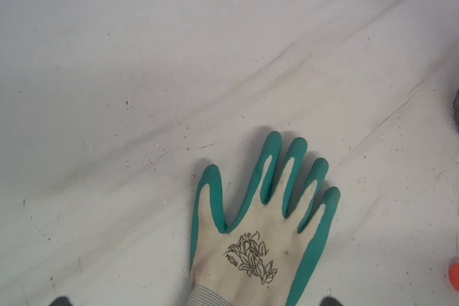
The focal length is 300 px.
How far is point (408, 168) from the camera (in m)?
0.318
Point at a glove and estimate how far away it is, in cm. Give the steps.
Location: (255, 258)
Edge pixels: (191, 255), (303, 290)
Apparent span = sqrt((303 - 191)^2 + (290 - 255)^2) = 117 px
Actual span: about 10.1 cm
Distance from the camera = focal length * actual span / apparent span = 300 * 10.1 / 117 = 25.9 cm
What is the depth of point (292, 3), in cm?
37.6
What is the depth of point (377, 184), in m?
0.309
